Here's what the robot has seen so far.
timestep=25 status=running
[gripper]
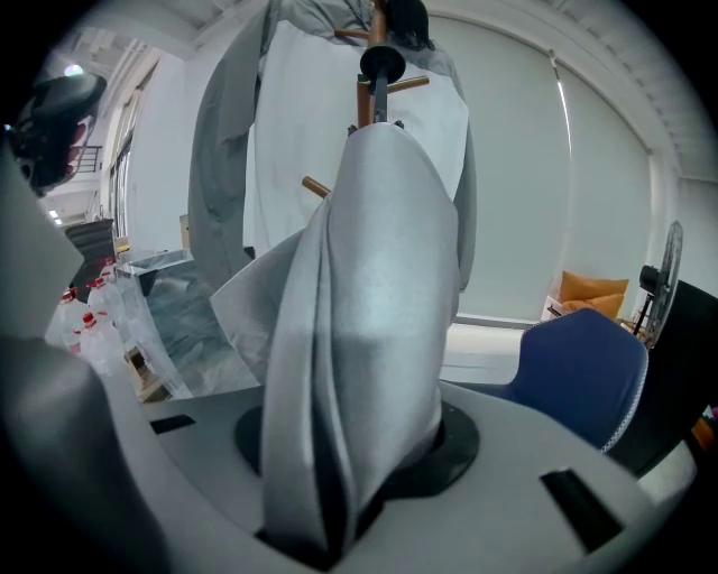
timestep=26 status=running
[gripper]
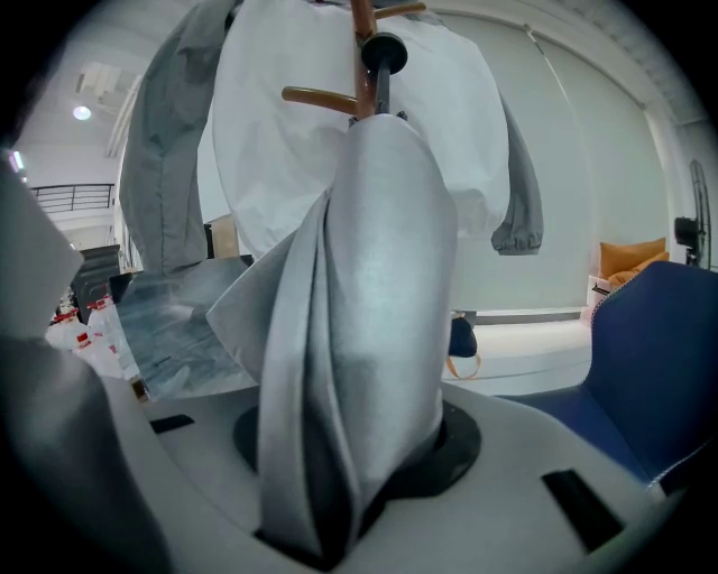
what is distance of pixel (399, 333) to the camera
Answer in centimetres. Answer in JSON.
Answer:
{"result_cm": 6.4}
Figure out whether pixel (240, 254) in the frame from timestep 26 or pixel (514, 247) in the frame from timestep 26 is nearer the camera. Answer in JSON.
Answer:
{"result": "pixel (514, 247) in the frame from timestep 26"}
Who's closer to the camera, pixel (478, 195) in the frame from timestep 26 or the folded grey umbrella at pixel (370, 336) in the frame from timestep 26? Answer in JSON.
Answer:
{"result": "folded grey umbrella at pixel (370, 336) in the frame from timestep 26"}
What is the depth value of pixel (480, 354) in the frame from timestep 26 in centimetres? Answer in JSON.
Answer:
{"result_cm": 60.1}
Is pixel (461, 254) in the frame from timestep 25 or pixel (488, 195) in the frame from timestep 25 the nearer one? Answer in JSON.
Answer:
{"result": "pixel (461, 254) in the frame from timestep 25"}
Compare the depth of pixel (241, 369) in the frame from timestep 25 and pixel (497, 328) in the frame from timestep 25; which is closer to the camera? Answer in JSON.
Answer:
{"result": "pixel (241, 369) in the frame from timestep 25"}
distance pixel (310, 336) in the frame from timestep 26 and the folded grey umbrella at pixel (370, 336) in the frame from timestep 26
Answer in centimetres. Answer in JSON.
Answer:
{"result_cm": 2.4}
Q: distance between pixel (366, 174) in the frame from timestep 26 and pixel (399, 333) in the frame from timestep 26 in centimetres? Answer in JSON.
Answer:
{"result_cm": 6.7}
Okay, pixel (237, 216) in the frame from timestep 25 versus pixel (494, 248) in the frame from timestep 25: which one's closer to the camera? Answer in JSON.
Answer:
{"result": "pixel (237, 216) in the frame from timestep 25"}
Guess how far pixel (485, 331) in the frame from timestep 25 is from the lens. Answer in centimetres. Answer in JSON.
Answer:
{"result_cm": 92.8}
